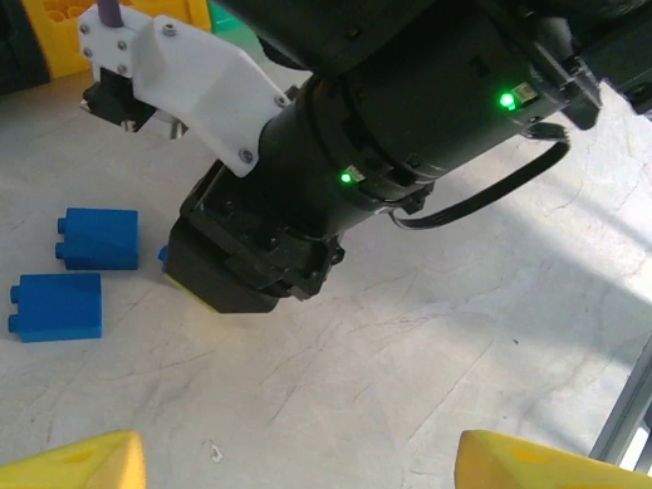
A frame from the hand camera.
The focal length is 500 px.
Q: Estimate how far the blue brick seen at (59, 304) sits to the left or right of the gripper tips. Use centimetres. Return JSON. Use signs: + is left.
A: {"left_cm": 12.0}
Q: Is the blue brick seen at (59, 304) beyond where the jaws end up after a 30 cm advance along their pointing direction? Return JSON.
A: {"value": false}
